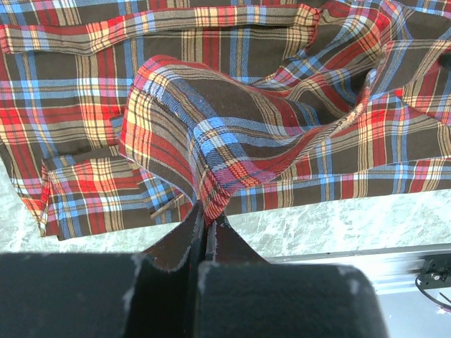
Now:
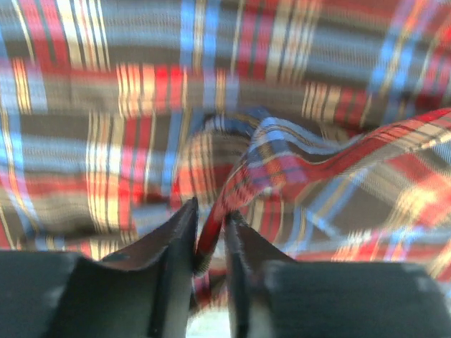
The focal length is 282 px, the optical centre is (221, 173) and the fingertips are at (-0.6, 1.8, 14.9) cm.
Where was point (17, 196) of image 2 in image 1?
[38, 125]
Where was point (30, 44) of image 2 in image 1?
[36, 12]
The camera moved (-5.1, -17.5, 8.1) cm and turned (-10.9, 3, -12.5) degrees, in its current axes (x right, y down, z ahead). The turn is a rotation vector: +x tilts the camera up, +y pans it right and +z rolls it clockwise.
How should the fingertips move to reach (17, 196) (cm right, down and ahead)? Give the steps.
Same point in image 1: (38, 125)
Lens distortion: small
With the camera's turn undone = (38, 125) rotated by (10.9, -3, 12.5) degrees = (25, 19)
Parallax in y = 19 − 196 = -177 px
Pixels from centre = 19 − 173 = -154 px
Depth = (focal length × move down − pixels from centre × move ahead) ÷ parallax = (282 × (-17.5) − (-154) × 8.1) ÷ (-177) = (-4935 − (-1247.4)) ÷ (-177) = -3687.6 ÷ (-177) = 20.8 cm
Right of the camera ≈ -15.3 cm
Down from the camera ≈ 1.7 cm
From the fingertips = (right, down, depth) − fingertips = (-15.3, 1.7, 20.8) − (-0.6, 1.8, 14.9) = (-14.7, -0.1, 5.9) cm
Is that point where the fingertips would close? no
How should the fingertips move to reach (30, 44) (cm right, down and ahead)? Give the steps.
Same point in image 1: (36, 12)
Lens distortion: small
With the camera's turn undone = (36, 12) rotated by (10.9, -3, 12.5) degrees = (36, -126)
Parallax in y = -126 − 44 = -170 px
Pixels from centre = -126 − 173 = -299 px
Depth = (focal length × move down − pixels from centre × move ahead) ÷ parallax = (282 × (-17.5) − (-299) × 8.1) ÷ (-170) = (-4935 − (-2421.9)) ÷ (-170) = -2513.1 ÷ (-170) = 14.8 cm
Right of the camera ≈ -10.2 cm
Down from the camera ≈ -6.9 cm
From the fingertips = (right, down, depth) − fingertips = (-10.2, -6.9, 14.8) − (-0.6, 1.8, 14.9) = (-9.6, -8.7, -0.1) cm
Is that point where the fingertips would close? no
